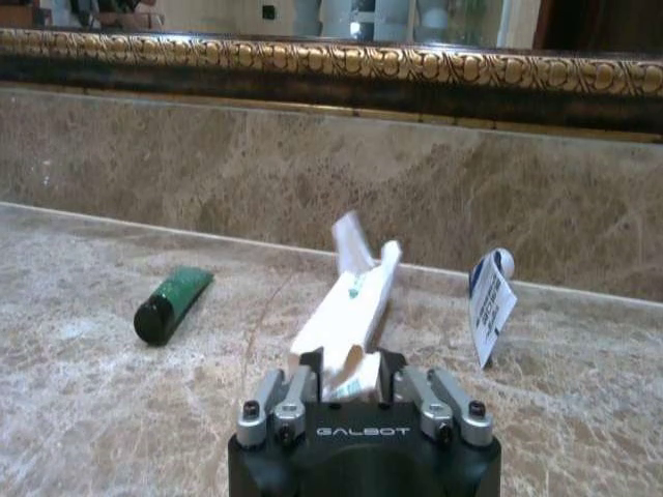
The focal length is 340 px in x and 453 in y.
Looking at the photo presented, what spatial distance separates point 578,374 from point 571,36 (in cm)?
130.9

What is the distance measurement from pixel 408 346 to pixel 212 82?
0.307 meters

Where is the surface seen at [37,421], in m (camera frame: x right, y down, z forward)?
(-0.173, 0.072, 0.196)

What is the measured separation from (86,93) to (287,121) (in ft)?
0.881

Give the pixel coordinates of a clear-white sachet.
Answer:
[489, 301]

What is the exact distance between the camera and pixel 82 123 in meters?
0.435

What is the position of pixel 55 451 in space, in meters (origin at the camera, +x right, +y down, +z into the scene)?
(-0.151, 0.079, 0.181)

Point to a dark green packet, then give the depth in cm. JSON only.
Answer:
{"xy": [171, 303], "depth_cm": 26.7}

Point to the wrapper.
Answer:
(349, 310)

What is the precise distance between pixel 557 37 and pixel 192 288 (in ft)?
4.705

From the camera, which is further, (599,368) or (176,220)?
(176,220)

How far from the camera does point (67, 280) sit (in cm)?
32.7

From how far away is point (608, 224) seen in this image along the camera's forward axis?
347mm

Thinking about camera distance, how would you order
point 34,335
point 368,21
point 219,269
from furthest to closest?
point 368,21
point 219,269
point 34,335

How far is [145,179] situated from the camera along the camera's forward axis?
437 mm

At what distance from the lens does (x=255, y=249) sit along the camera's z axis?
0.411 m

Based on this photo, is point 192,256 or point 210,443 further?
point 192,256

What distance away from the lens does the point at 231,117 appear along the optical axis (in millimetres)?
396

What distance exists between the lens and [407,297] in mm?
341

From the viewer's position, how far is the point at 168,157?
424mm
